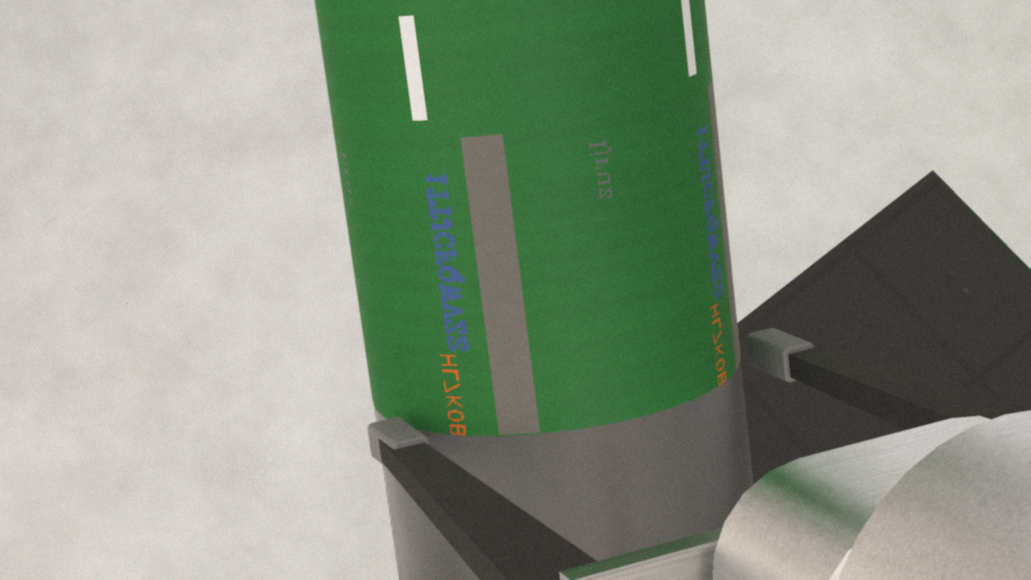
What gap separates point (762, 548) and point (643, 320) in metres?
0.122

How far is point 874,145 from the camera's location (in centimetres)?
149.0

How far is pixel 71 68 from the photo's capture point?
1.515m

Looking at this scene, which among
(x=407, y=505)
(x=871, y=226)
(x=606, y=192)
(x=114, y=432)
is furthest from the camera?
(x=114, y=432)

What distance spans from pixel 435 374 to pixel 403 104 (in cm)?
6.1

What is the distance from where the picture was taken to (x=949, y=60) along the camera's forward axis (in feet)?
4.972

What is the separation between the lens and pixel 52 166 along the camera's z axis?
1486 millimetres

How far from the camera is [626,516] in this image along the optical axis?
467mm

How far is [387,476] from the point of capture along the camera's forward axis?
495mm

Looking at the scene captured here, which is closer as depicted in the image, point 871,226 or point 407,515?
point 407,515

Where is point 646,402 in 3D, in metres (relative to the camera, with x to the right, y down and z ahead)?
(0.029, 0.025, 0.464)

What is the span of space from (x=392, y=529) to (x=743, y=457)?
8.5 cm

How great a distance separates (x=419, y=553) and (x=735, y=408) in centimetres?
8.1

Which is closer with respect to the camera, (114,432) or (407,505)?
(407,505)

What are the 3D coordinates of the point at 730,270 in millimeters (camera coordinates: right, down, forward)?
(50, -5, 488)

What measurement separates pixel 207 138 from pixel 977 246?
0.902m

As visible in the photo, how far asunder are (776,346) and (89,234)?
3.409ft

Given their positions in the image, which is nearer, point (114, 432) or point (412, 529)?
point (412, 529)

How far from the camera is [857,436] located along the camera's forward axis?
0.650m

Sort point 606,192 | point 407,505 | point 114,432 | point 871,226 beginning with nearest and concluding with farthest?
point 606,192, point 407,505, point 871,226, point 114,432

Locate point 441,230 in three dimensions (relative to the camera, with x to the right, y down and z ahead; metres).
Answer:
(-0.016, -0.013, 0.454)

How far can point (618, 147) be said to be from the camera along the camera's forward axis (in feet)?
1.476

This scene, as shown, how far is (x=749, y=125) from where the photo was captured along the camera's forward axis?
149.6 centimetres
